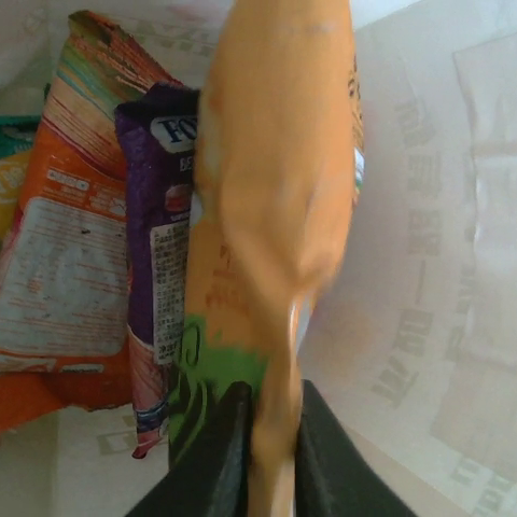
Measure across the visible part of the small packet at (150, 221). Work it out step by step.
True size ≈ 15.5 cm
Edge pixels: (140, 457), (157, 84)
Apparent size = √((157 - 140)² + (457 - 84)²) = 373 px
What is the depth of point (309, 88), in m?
0.086
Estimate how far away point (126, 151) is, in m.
0.142
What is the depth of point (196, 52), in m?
0.208
